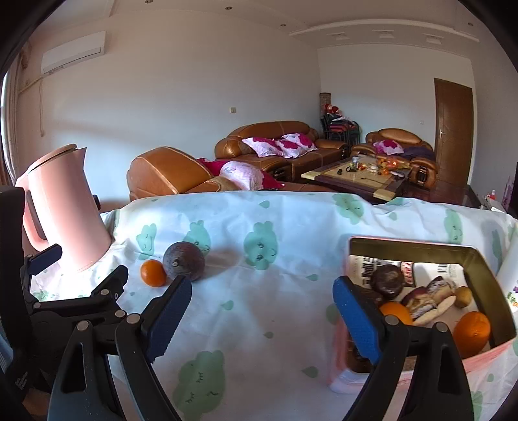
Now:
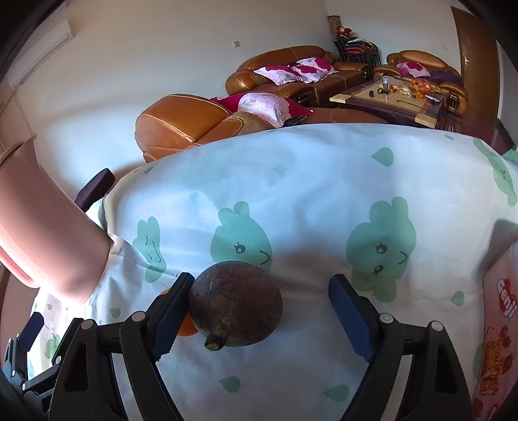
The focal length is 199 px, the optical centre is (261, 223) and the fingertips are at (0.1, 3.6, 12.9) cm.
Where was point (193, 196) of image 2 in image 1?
[179, 215]
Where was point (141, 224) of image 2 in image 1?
[145, 226]
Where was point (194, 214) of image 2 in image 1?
[177, 224]
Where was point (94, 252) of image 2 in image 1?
[101, 241]
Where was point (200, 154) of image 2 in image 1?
[186, 197]
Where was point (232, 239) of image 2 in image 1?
[193, 238]
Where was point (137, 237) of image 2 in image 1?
[140, 233]
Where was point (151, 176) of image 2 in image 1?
[156, 203]
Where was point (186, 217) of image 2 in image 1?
[174, 225]
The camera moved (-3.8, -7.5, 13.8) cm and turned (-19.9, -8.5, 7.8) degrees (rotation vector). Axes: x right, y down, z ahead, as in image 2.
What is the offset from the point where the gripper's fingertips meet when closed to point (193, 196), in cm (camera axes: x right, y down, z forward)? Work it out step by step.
Match in image 1: (179, 215)
Lens distortion: small
With the camera's turn undone = (179, 215) rotated by (19.9, 8.5, -7.8) degrees = (203, 154)
Parallax in y = 154 - 196 = -42 px
Pixels from centre = 154 - 223 = -69 px
Depth = (focal length · move down - pixels from centre · move ahead) / parallax = (199 · (-7.5) - (-69) · 13.8) / (-42) = (-1492.5 - (-952.2)) / (-42) = -540.3 / (-42) = 12.9 cm
Right of the camera ≈ -4.6 cm
Down from the camera ≈ -1.8 cm
From the fingertips = (right, down, depth) - fingertips = (-4.6, -1.8, 12.9) - (0.1, 3.6, 12.9) = (-4.7, -5.4, 0.0) cm
Between the fingers? no
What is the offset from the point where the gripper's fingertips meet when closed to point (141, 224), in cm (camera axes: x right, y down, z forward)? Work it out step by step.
Match in image 1: (145, 226)
Lens distortion: too large to triangulate
Depth by eye ≈ 16.3 cm
Right of the camera ≈ -11.3 cm
Down from the camera ≈ 0.1 cm
From the fingertips = (right, down, depth) - fingertips = (-11.3, 0.1, 16.3) - (0.1, 3.6, 12.9) = (-11.4, -3.5, 3.4) cm
Between the fingers? no
